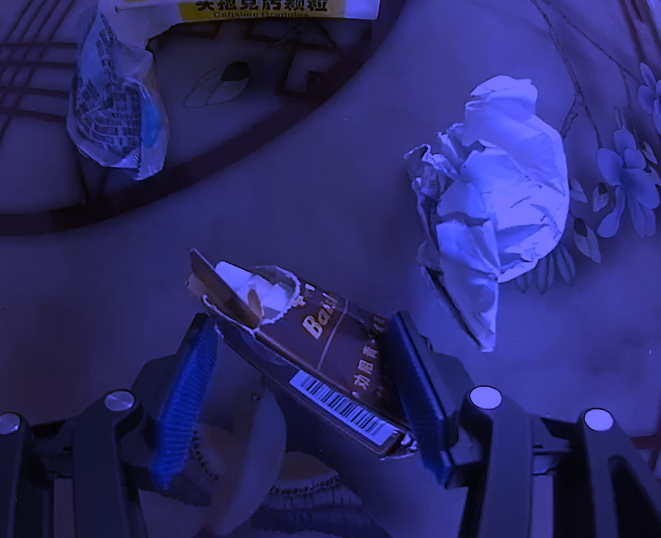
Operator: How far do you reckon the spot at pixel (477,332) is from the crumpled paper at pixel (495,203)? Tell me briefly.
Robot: My estimate is 0.040 m.
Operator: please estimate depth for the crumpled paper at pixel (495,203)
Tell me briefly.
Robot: It's 0.119 m away.
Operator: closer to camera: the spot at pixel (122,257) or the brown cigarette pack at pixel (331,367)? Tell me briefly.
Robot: Going with the brown cigarette pack at pixel (331,367).
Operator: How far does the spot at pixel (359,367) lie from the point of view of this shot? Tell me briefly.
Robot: Approximately 0.111 m.
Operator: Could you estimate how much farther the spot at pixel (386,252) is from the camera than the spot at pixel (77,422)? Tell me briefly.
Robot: Depth difference is 0.094 m.
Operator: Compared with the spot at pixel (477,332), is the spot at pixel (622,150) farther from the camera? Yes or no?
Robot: Yes.
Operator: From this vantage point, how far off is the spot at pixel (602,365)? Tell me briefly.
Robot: The spot at pixel (602,365) sits about 0.160 m away.
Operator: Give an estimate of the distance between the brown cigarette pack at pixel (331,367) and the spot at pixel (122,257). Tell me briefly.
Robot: Looks like 0.100 m.
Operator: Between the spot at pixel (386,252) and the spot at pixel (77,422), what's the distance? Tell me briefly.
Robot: roughly 0.125 m
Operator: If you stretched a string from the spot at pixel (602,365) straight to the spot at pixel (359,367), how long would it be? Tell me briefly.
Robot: Best guess: 0.136 m.
